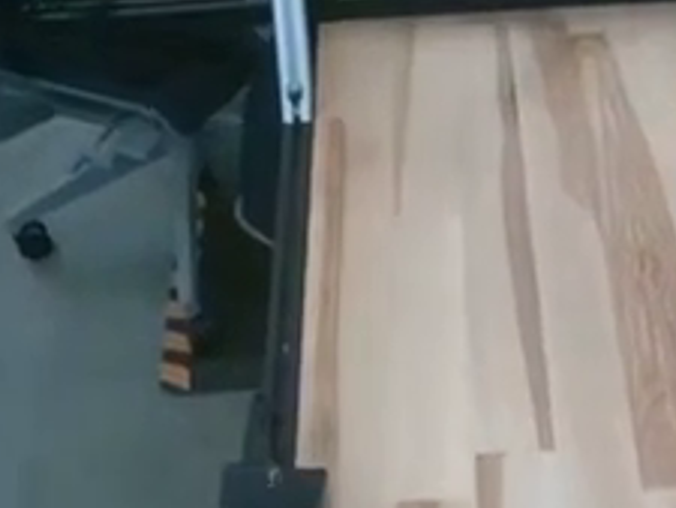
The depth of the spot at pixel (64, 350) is 1673 mm.
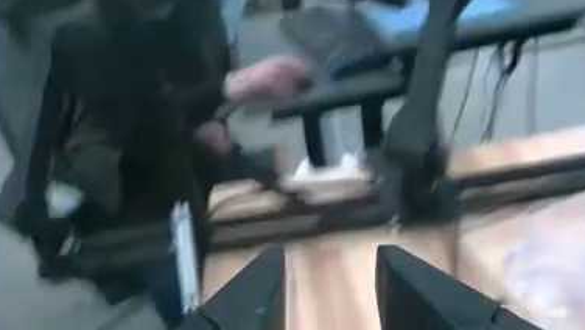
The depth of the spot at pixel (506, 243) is 543 mm.
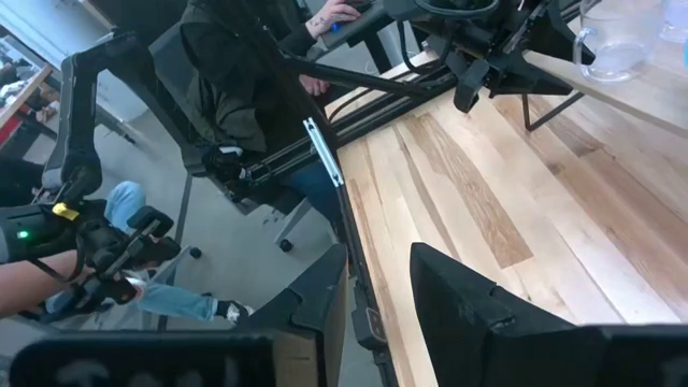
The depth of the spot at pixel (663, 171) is 454 mm.
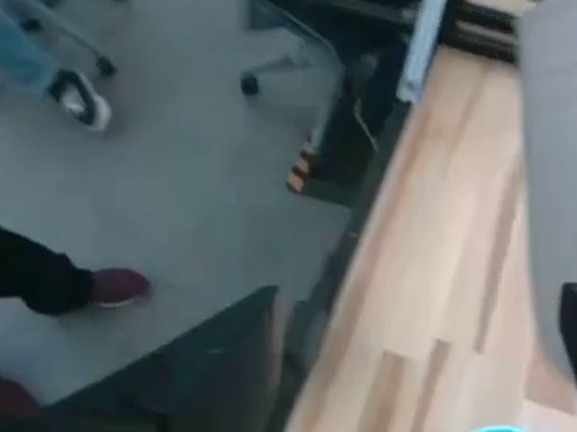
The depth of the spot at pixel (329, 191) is 1539 mm.
